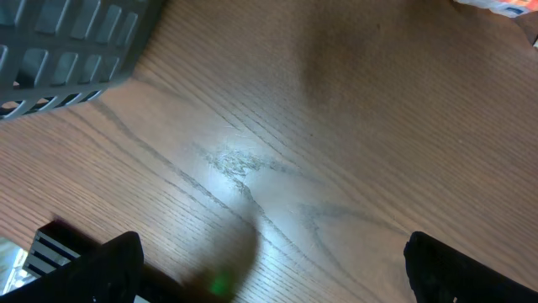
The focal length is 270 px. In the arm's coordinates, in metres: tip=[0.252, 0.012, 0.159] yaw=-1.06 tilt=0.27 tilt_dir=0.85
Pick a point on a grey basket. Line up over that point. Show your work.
Grey basket: pixel (73, 41)
Going straight down, the gripper lands at: (286, 152)
Offset right in the image ≈ -0.123 m
Offset up in the image ≈ 0.083 m
Image right, in the arm's axes = (cos(yaw), sin(yaw)) = (cos(-1.06), sin(-1.06)) = (0.489, -0.872)
Image up, in the arm's axes = (-sin(yaw), cos(yaw)) = (0.872, 0.489)
Move = offset right × image right + offset up × image up = -0.123 × (0.489, -0.872) + 0.083 × (0.872, 0.489) = (0.012, 0.148) m
New position = tip + move = (0.252, 0.012) + (0.012, 0.148) = (0.264, 0.160) m
Length of the move = √(0.012² + 0.148²) = 0.148 m
Already lined up (within 0.02 m)? 0.148 ≥ 0.02, so no
